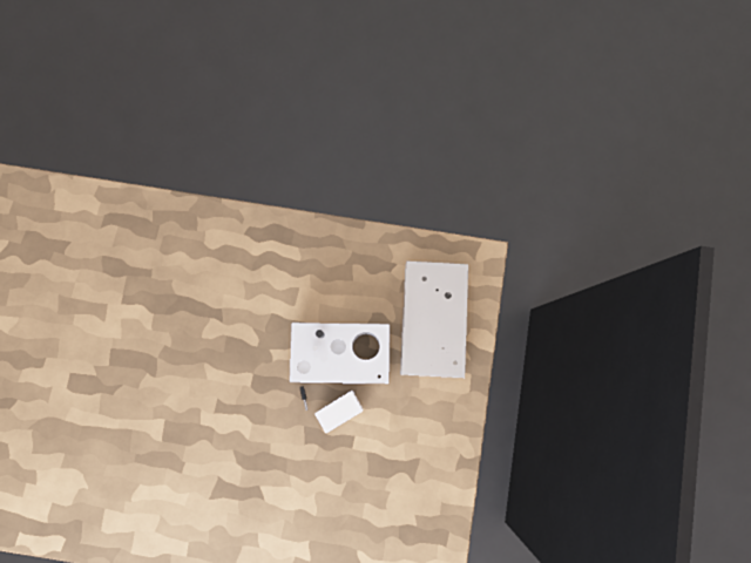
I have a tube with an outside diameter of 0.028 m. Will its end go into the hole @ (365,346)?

yes

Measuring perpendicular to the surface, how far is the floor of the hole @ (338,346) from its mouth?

0.009 m

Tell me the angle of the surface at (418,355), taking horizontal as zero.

0°

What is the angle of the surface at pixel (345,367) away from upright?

90°

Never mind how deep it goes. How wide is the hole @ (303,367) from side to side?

0.021 m

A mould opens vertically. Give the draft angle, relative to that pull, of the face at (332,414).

90°

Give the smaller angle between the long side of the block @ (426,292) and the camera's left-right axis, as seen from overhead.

87°

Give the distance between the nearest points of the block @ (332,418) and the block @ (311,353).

0.014 m

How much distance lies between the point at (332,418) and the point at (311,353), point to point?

0.105 m

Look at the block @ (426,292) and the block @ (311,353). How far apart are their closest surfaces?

0.021 m

